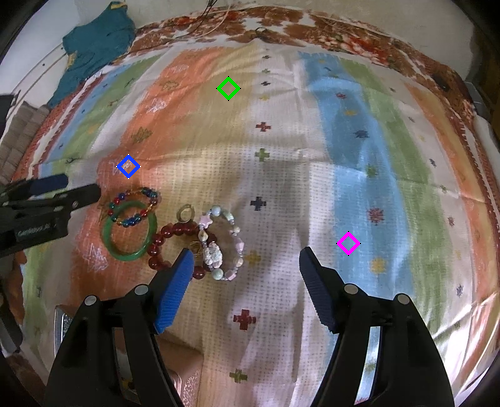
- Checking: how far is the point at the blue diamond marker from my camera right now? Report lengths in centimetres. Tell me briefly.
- Roughly 21.3 cm.
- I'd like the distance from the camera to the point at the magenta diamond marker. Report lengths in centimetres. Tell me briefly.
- Somewhere near 17.7 cm.
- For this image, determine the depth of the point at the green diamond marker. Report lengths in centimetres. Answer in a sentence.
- The depth is 28.1 cm.
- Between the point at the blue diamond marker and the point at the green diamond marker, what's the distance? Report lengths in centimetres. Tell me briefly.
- Straight line: 20.3 cm.
